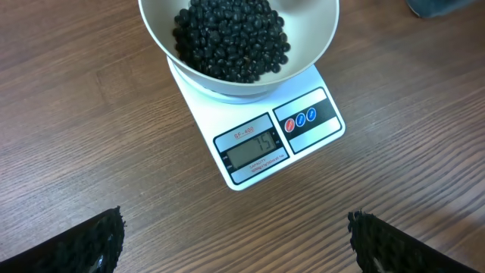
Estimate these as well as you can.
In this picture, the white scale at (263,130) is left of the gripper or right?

right

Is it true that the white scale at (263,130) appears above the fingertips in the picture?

yes

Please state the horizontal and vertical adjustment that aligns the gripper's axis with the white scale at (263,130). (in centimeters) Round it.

2 to the right, 4 down

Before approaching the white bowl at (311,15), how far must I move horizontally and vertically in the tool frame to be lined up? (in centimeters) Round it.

7 to the right, 7 up

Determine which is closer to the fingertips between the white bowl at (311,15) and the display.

display

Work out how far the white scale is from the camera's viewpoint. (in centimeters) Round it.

27

